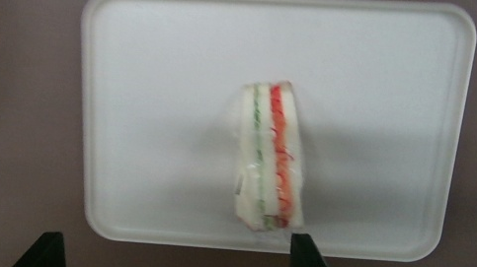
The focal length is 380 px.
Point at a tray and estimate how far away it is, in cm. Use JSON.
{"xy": [158, 92], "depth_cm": 39.4}
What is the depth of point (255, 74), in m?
0.385
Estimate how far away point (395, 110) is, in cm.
38.2
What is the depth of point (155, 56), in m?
0.387
